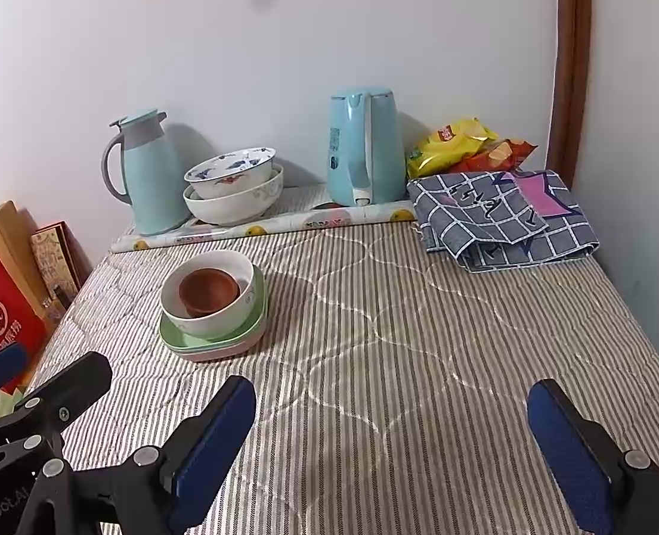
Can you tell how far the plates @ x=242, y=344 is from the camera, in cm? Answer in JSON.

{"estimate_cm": 40.3}

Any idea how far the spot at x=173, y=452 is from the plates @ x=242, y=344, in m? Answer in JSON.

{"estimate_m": 0.334}

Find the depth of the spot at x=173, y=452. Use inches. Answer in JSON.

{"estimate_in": 3.0}

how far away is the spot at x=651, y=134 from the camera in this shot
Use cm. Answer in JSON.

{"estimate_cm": 38.4}

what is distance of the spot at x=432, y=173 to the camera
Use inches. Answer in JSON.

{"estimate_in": 25.2}

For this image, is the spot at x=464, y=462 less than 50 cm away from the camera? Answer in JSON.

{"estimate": true}

